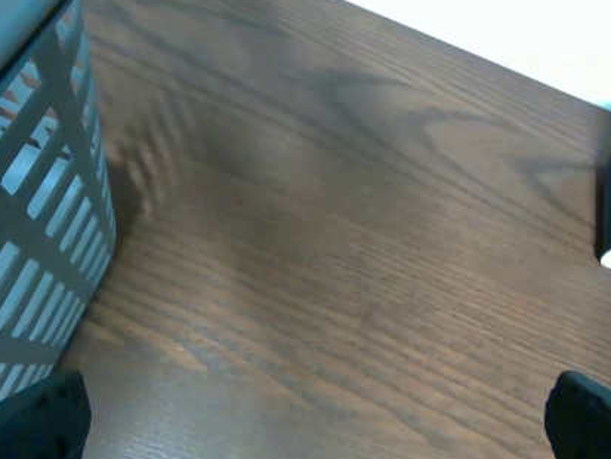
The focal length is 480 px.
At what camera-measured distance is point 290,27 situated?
436 millimetres

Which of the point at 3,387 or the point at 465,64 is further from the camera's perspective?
the point at 465,64

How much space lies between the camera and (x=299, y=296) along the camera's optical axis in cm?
35.8

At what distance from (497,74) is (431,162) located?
12.8 cm

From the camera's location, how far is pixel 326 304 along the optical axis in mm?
360

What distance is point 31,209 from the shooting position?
200 millimetres

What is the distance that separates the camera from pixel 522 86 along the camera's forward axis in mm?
461

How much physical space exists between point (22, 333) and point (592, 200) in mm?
453

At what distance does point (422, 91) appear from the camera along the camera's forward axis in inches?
17.27

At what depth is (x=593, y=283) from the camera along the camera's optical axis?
1.330ft

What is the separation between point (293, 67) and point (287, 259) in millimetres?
175

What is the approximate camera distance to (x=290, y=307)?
35.4cm

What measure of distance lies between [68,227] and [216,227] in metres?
0.143

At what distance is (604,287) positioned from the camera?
0.406 m

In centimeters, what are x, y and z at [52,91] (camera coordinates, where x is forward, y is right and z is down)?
(15.7, -8.2, -4.5)

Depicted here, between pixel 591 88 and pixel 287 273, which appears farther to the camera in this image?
pixel 591 88

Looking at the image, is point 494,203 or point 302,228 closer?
point 302,228

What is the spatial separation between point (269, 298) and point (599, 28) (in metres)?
0.357

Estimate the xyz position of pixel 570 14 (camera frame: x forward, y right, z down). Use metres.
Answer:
(0.397, 0.224, -0.182)

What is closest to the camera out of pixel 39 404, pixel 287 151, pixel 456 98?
pixel 39 404

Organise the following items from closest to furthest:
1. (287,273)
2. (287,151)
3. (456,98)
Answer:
(287,273) → (287,151) → (456,98)

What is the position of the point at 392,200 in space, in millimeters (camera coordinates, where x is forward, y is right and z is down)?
(397, 73, -24)

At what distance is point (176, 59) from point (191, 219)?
0.472 ft
